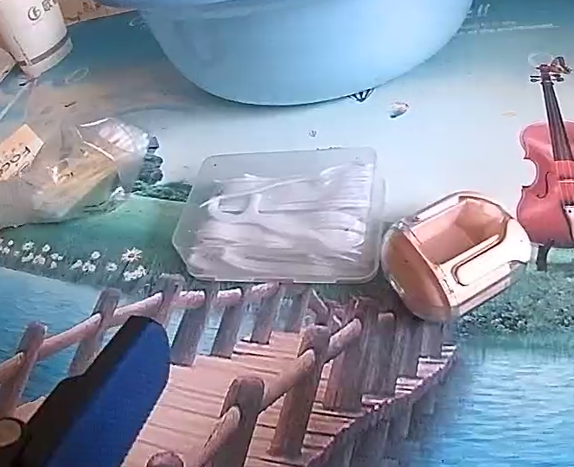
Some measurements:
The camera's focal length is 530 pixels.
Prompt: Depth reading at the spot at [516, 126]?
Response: 234mm, roughly.

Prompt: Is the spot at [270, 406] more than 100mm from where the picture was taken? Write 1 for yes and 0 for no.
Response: 1

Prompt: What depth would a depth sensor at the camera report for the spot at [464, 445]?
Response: Estimated at 153mm.

